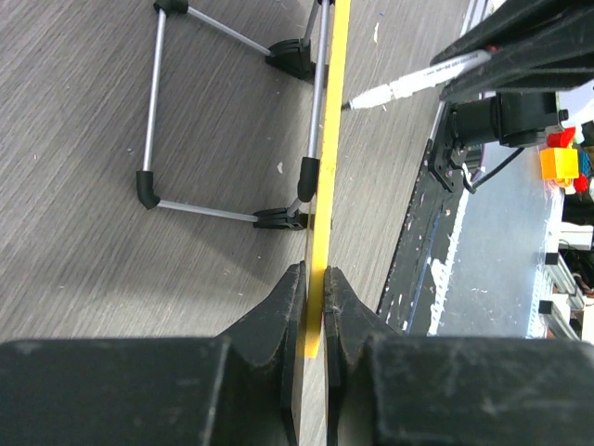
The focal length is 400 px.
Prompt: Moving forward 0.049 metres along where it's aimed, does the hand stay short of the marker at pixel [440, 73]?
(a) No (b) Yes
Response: b

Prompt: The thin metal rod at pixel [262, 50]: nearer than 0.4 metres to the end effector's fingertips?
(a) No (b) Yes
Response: b

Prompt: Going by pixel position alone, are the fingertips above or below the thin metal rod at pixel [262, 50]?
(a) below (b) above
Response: a

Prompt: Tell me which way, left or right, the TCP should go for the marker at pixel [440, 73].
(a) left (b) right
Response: b

